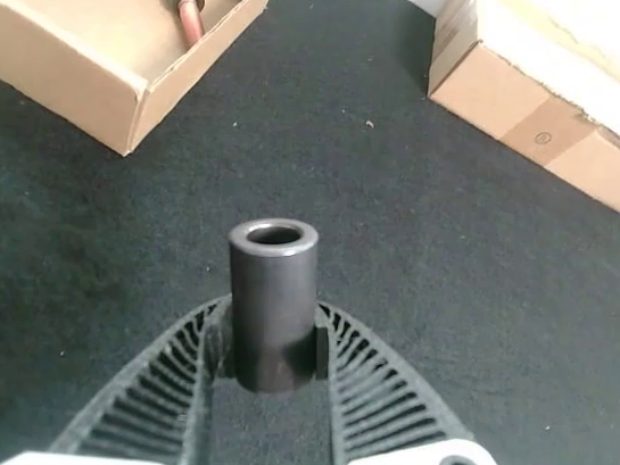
what is distance between pixel [214, 143] and pixel [264, 421]
Measure in inches. Round it. Roughly 5in.
Are the camera and pixel [157, 152] separated by more than 19in? Write 1 for yes and 0 for no. 0
Does pixel [372, 141] lie beyond 6.7in of the camera? Write 1 for yes and 0 for no. 1
